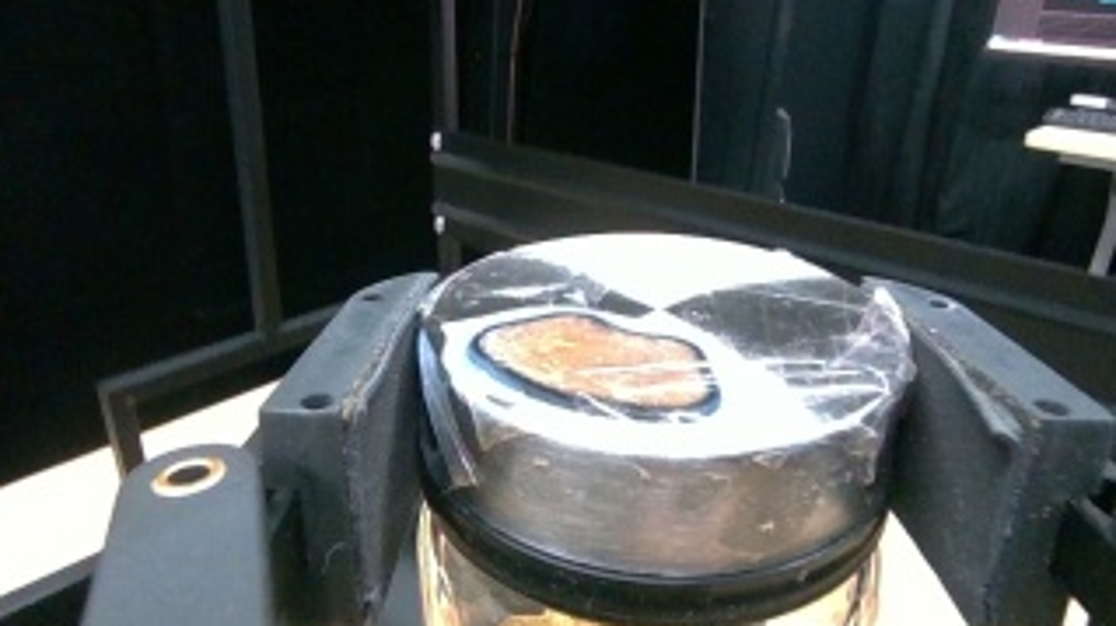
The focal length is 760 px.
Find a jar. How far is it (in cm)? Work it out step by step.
Position in the image: (662, 382)
Opposite edges: (421, 465), (886, 465)
Size in the image = 886 - 421 = 465 px
True size ~ 5.0 cm
Distance = focal length * true size / size in the image = 760 * 5.0 / 465 = 8.2 cm
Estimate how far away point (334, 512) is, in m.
0.07
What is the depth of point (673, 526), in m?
0.07
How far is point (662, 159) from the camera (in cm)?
142.9
